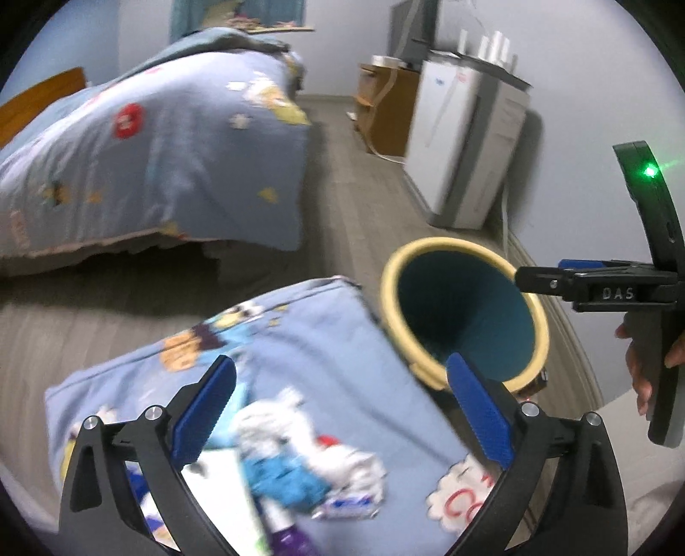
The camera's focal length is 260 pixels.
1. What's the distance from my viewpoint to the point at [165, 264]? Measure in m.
0.654 meters
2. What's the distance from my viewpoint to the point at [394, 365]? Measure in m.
0.282 meters
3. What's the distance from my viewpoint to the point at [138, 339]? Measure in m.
0.493 meters
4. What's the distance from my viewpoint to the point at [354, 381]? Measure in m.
0.265 meters
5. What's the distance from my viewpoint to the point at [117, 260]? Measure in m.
0.641 meters
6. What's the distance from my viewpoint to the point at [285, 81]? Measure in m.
0.516 meters
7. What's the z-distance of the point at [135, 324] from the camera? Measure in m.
0.516 meters
